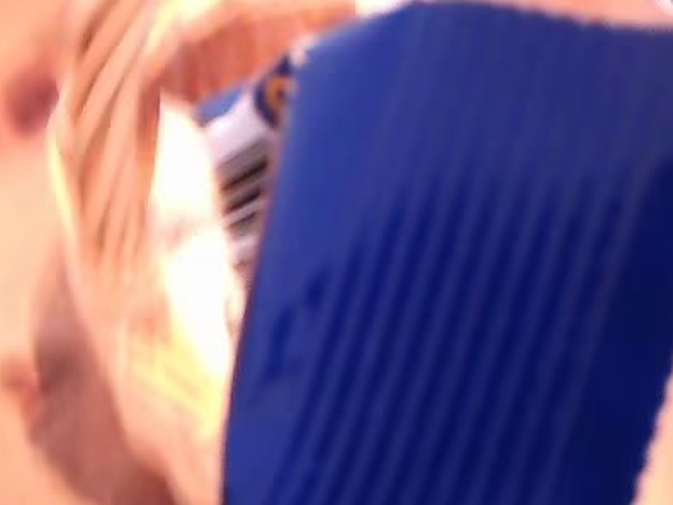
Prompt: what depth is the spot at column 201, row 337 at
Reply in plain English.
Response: Seen from the camera, the spot at column 201, row 337 lies at a depth of 217mm.

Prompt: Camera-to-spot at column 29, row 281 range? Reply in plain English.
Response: The spot at column 29, row 281 lies at roughly 345mm from the camera.

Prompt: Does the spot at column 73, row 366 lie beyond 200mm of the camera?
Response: yes

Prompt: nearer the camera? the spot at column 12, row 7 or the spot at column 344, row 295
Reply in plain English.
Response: When the spot at column 12, row 7 and the spot at column 344, row 295 are compared by distance to the camera, the closer is the spot at column 344, row 295.

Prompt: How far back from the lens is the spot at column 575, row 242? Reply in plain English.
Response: The camera's distance to the spot at column 575, row 242 comes out to 56mm.

